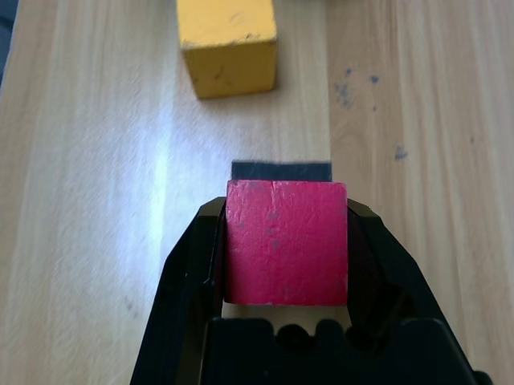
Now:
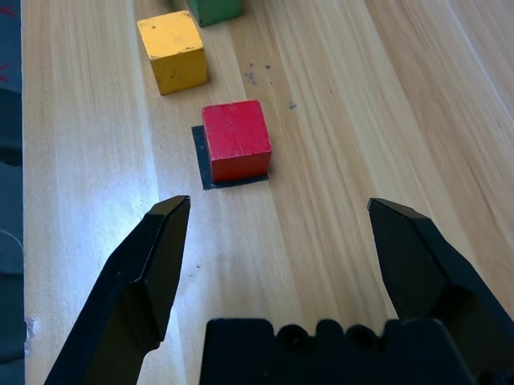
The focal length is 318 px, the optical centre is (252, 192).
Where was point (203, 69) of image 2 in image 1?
[269, 70]
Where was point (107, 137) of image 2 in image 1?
[105, 154]
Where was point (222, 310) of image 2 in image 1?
out of view
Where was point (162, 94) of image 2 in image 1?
[200, 97]
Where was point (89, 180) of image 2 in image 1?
[65, 219]
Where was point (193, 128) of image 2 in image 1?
[234, 164]
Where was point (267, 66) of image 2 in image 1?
[374, 78]
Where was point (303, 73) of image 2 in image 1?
[431, 99]
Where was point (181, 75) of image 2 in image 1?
[232, 76]
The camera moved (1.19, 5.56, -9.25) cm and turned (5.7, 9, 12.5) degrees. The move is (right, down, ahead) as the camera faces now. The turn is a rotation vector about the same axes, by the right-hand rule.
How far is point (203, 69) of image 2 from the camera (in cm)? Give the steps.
Match in image 1: (269, 70)
Lens distortion: small
Without the rotation = (269, 70) rotated by (-5.7, -9, -12.5) degrees = (197, 108)
Shift in y = 108 - 69 = 39 px
Pixels from centre = 108 - 192 = -84 px
Depth = (focal length * move down - pixels from centre * move ahead) / shift = (318 * 5.56 - (-84) * (-9.25)) / 39 = (1768.08 - 777) / 39 = 991.08 / 39 = 25.4 cm
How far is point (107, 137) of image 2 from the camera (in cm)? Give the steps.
Match in image 1: (105, 154)
Lens distortion: small
Without the rotation = (105, 154) rotated by (-5.7, -9, -12.5) degrees = (38, 225)
Shift in y = 225 - 137 = 88 px
Pixels from centre = 225 - 192 = 33 px
Depth = (focal length * move down - pixels from centre * move ahead) / shift = (318 * 5.56 - 33 * (-9.25)) / 88 = (1768.08 - (-305.25)) / 88 = 2073.33 / 88 = 23.6 cm
